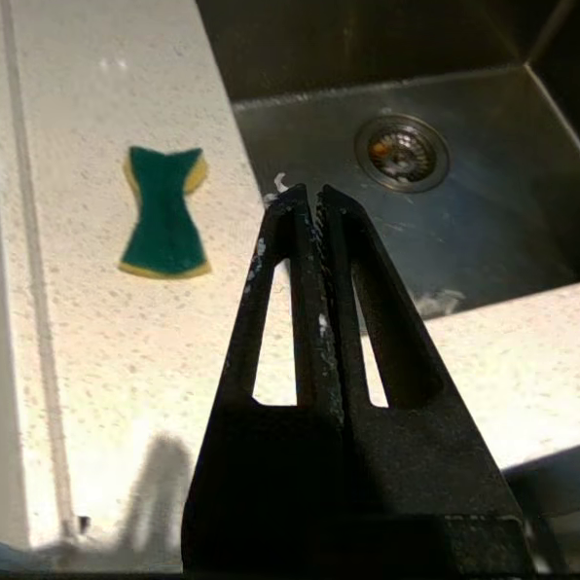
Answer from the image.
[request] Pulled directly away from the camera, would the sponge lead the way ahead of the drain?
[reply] No.
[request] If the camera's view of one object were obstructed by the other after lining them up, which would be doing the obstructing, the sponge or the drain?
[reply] The sponge.
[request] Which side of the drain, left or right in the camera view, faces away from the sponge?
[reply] Right.
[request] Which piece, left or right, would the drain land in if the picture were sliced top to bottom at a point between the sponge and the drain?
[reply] Right.
